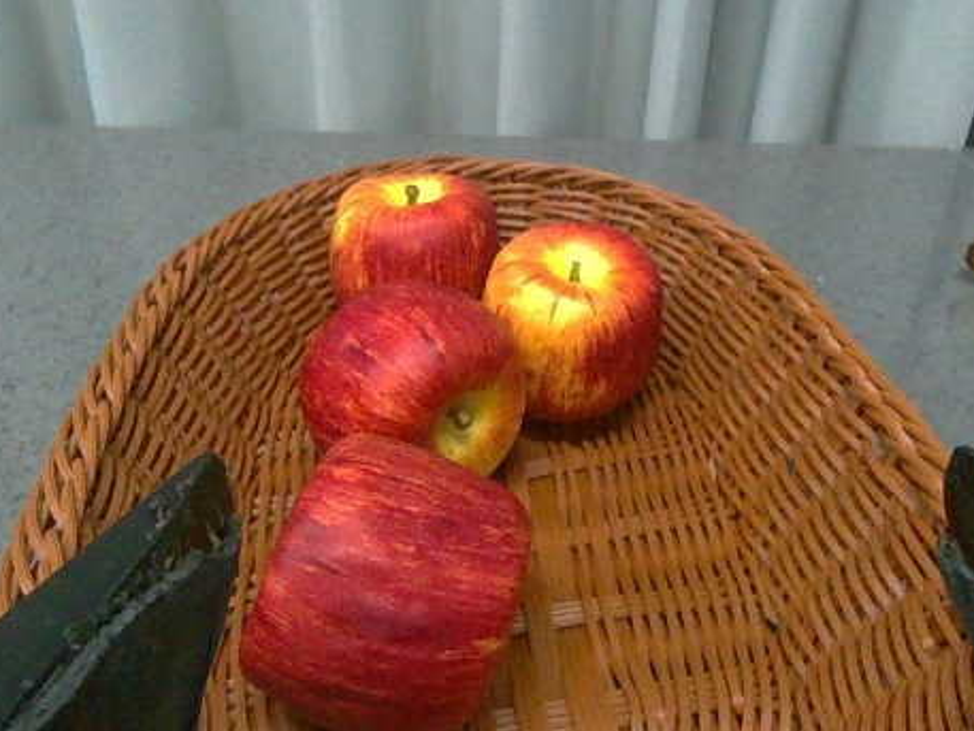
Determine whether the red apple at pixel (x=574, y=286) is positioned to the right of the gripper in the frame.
Yes.
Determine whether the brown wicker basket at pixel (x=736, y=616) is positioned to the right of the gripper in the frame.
Yes.
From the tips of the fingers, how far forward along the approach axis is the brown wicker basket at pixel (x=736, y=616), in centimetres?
8.9cm.
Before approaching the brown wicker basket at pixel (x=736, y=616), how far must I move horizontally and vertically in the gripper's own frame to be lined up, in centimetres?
Right 6.2cm / down 14.0cm.
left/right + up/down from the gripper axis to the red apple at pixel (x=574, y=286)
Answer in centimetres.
Right 1.8cm / down 7.7cm.
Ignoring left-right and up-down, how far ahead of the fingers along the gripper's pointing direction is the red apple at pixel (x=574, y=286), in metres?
0.174m.
